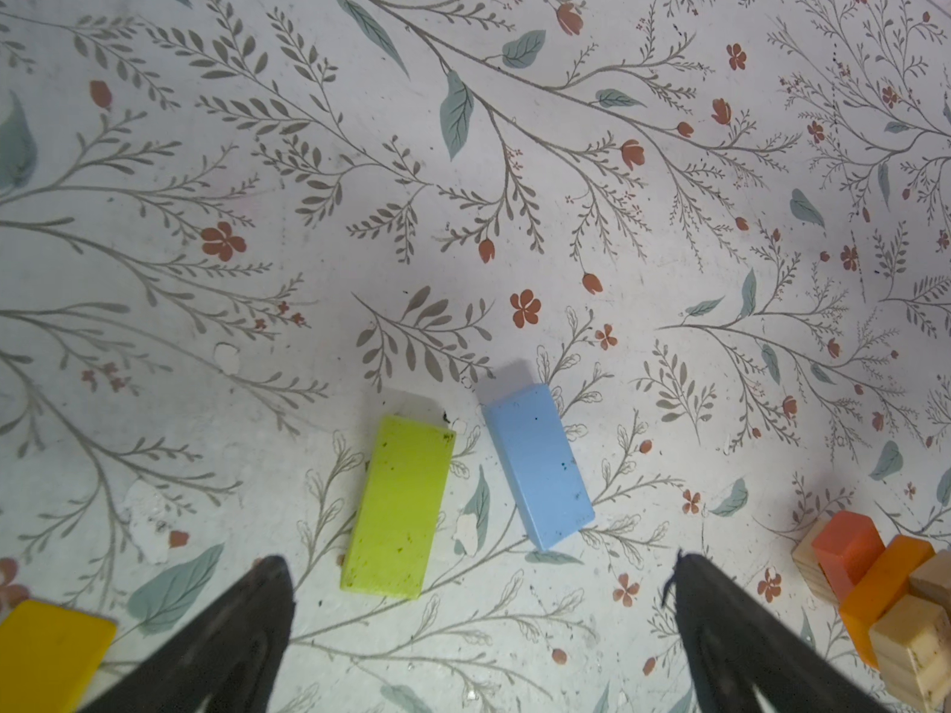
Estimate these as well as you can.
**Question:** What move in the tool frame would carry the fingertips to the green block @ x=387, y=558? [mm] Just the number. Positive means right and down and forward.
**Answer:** [-37, 47, 43]

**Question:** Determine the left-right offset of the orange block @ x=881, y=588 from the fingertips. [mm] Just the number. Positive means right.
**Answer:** 189

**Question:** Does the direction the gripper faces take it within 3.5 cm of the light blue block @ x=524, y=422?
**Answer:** yes

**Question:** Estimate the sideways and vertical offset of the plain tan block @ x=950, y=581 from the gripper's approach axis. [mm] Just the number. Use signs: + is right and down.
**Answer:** [208, 81]

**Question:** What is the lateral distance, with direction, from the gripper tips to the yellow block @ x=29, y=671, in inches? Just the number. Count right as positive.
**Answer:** -5

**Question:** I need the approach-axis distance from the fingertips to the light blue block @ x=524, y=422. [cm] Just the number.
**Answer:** 8

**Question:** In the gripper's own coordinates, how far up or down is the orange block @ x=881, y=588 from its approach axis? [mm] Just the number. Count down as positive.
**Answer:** 95

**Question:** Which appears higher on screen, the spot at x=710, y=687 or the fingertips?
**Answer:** the fingertips

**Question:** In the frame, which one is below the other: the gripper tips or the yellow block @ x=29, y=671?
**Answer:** the yellow block @ x=29, y=671

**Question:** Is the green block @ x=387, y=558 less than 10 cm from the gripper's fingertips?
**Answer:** yes

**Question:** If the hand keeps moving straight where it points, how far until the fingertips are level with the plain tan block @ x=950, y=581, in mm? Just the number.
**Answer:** 55

